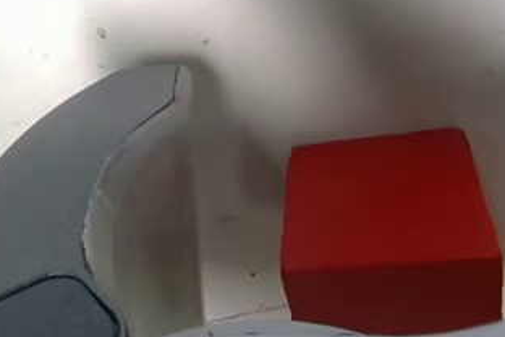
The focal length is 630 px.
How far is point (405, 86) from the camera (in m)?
0.140
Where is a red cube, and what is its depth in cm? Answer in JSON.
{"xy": [390, 230], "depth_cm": 11.9}
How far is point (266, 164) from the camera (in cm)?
15.9
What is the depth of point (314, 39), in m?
0.137
